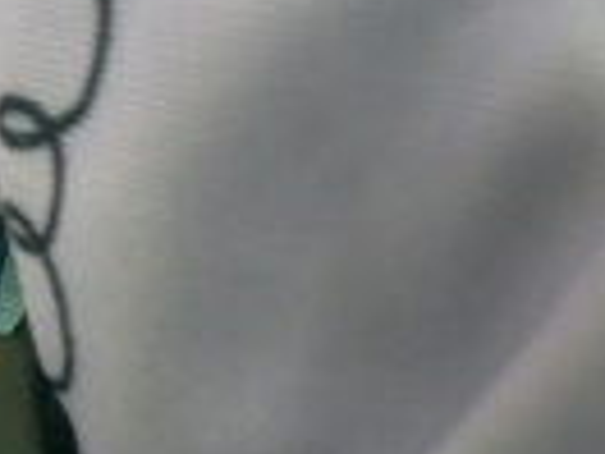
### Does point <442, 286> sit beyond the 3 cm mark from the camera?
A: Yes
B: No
A

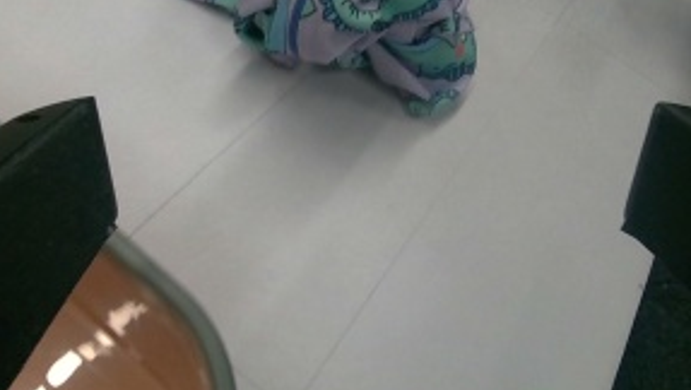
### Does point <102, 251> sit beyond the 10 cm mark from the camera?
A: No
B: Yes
B

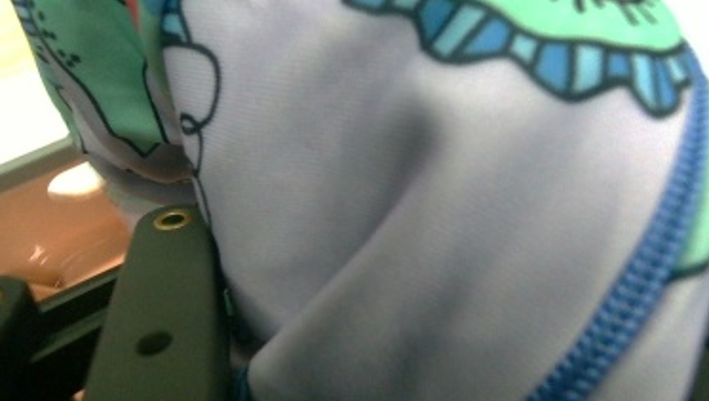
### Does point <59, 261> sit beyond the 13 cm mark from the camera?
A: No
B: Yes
B

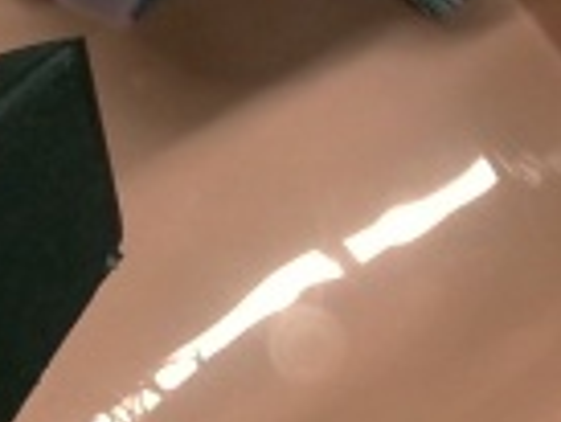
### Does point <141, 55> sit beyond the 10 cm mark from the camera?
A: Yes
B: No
A

